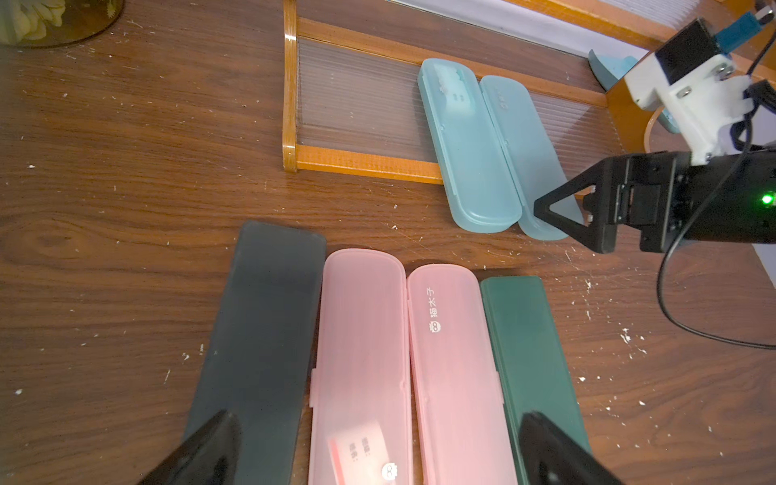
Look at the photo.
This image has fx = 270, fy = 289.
Robot, how far forward along the approach axis is the black case @ (269, 319) from your fingertips?
[A] 16.2 in
[B] 3.9 in
[C] 7.9 in
[D] 33.1 in
Answer: B
Find the depth of the dark green case @ (524, 344).
[A] 70.5 in
[B] 10.0 in
[C] 19.1 in
[D] 36.7 in
Answer: B
is the dark green case @ (524, 344) on the gripper's right side
[A] No
[B] Yes
Answer: B
